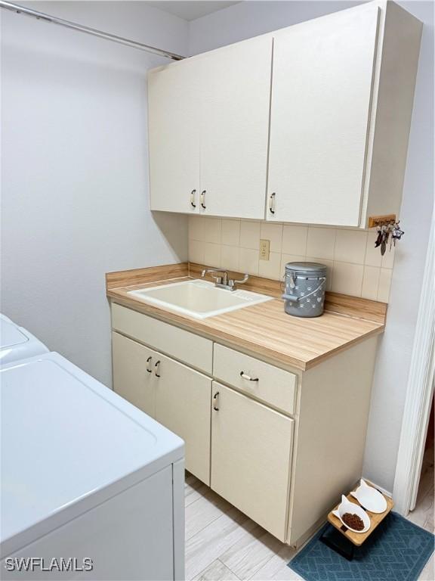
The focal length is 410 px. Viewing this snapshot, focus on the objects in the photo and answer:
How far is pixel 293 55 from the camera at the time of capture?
63.0 inches

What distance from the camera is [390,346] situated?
185cm

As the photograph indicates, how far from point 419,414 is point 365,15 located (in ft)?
5.15

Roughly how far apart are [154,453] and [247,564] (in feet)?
3.51

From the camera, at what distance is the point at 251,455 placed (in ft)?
5.46

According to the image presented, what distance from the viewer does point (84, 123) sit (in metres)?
2.04

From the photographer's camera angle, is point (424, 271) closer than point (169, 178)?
Yes

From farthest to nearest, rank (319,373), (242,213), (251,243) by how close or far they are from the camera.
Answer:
1. (251,243)
2. (242,213)
3. (319,373)

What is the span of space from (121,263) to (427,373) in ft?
5.37

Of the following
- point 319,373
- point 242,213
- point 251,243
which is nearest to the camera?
point 319,373

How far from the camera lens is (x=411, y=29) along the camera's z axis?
151 cm

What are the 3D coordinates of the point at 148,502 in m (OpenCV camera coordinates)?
(-0.15, 0.46, 0.89)

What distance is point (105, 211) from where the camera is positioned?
7.22ft

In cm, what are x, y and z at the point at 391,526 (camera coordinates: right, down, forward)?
(77, 105, 183)

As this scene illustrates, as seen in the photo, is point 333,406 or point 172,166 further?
point 172,166

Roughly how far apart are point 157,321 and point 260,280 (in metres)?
0.62

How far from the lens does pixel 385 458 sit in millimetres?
1945

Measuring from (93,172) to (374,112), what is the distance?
1361 mm

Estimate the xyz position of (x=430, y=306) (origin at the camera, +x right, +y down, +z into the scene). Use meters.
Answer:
(0.87, 0.06, 1.68)

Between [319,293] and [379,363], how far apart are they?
0.43 meters

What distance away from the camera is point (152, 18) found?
2184mm

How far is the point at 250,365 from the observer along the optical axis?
160 centimetres
